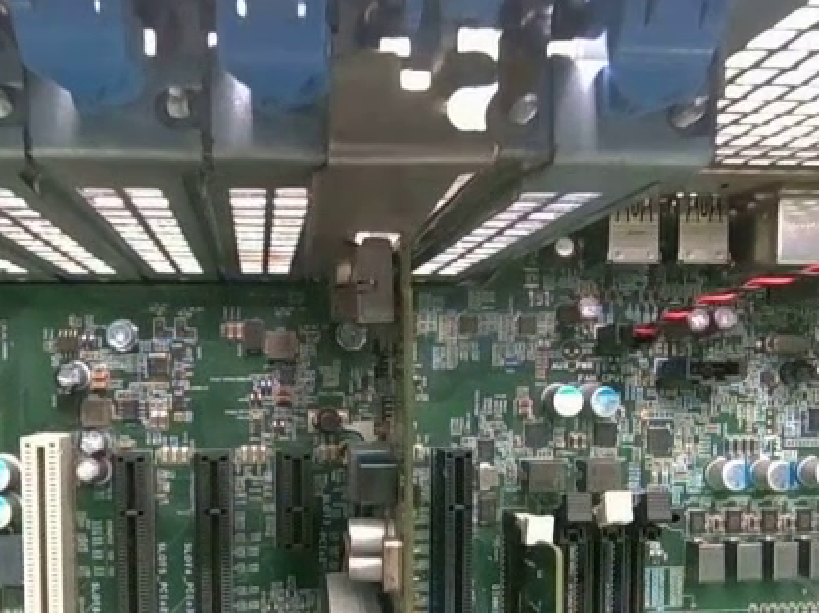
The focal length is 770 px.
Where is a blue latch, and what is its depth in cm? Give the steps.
Location: (257, 18)
Edges: (216, 25), (328, 25)
Apparent span = 328 - 216 = 112 px
Physical span ~ 1.1 cm
Distance from the camera = focal length * physical span / apparent span = 770 * 1.1 / 112 = 7.6 cm
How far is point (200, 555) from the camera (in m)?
0.201
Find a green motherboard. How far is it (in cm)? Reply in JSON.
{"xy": [216, 390], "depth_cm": 20.1}
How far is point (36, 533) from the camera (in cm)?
18.7
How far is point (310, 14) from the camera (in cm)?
7.8
